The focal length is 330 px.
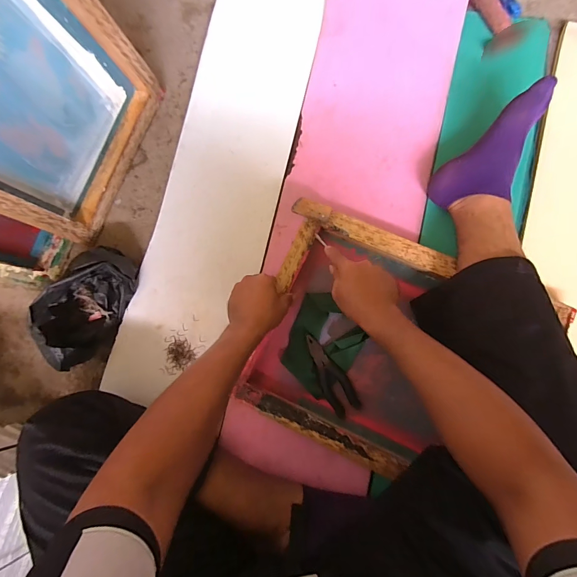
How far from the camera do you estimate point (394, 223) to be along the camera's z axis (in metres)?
0.619

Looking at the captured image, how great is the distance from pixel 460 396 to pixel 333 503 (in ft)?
0.853

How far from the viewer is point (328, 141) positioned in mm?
656

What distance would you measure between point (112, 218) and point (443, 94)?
2.254 ft

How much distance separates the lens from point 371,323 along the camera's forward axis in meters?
0.469

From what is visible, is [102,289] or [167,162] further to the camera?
[167,162]

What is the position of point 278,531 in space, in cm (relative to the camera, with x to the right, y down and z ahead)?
(-1.5, 35.7, 48.7)

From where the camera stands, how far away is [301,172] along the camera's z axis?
2.128ft

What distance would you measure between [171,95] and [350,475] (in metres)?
0.820

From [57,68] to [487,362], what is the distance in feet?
2.644

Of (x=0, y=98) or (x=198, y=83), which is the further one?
(x=198, y=83)

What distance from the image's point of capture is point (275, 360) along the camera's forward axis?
590 millimetres

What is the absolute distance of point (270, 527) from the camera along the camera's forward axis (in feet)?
1.596

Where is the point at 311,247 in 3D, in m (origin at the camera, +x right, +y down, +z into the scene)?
(0.041, -0.074, 0.595)

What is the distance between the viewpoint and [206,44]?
69.1 centimetres

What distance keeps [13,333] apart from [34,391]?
0.126 metres

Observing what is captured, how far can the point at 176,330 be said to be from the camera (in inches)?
24.53

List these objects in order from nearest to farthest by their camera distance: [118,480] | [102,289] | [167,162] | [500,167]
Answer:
[118,480] → [500,167] → [102,289] → [167,162]

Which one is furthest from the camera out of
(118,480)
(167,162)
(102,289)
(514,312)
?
(167,162)

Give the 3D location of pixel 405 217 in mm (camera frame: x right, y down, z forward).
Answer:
(216, -132, 614)

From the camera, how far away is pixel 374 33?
65.5cm

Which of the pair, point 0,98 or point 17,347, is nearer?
point 0,98

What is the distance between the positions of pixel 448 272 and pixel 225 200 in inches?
16.95
